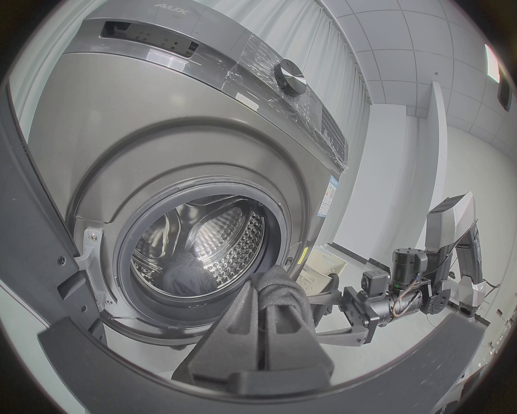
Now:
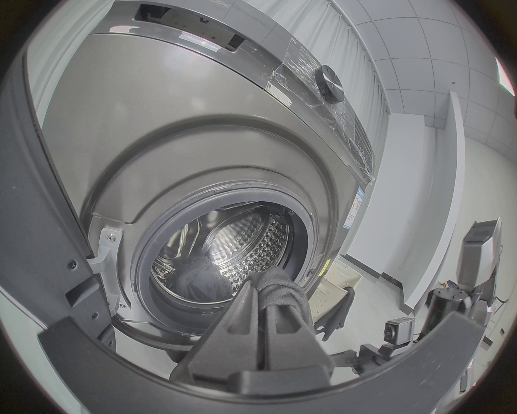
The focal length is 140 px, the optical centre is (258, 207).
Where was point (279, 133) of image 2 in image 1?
[239, 129]
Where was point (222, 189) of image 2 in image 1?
[186, 185]
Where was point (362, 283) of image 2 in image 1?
[349, 269]
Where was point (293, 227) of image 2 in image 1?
[267, 218]
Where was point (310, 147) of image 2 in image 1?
[272, 141]
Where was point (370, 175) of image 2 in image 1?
[342, 163]
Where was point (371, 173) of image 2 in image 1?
[343, 162]
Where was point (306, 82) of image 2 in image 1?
[263, 78]
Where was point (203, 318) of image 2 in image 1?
[189, 311]
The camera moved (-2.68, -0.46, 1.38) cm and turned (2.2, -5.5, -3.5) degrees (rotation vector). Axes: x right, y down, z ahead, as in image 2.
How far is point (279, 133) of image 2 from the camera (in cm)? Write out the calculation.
Same point in image 1: (239, 129)
Lens distortion: too large to triangulate
Depth by eye ≈ 15.0 cm
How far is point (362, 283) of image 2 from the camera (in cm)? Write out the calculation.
Same point in image 1: (349, 269)
Lens distortion: too large to triangulate
Depth by eye ≈ 137.2 cm
